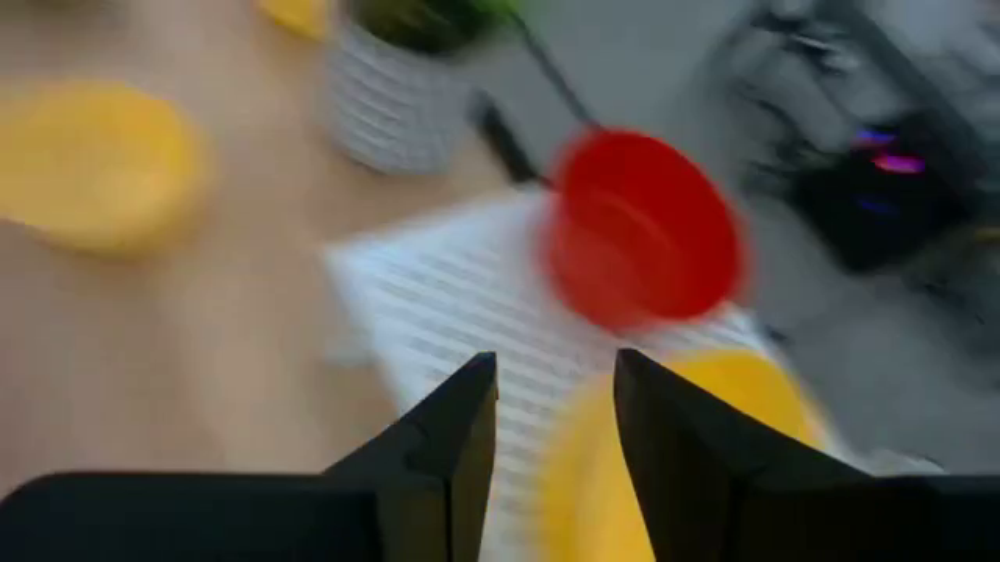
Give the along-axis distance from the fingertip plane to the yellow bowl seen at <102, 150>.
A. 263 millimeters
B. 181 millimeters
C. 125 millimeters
A
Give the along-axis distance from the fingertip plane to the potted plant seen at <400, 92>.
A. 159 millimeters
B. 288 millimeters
B
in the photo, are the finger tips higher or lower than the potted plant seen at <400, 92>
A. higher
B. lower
B
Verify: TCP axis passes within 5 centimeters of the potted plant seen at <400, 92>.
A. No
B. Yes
A
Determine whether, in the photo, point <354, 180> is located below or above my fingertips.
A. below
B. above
B
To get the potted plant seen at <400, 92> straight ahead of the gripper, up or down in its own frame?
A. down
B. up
B
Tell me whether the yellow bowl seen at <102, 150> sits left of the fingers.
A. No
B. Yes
B
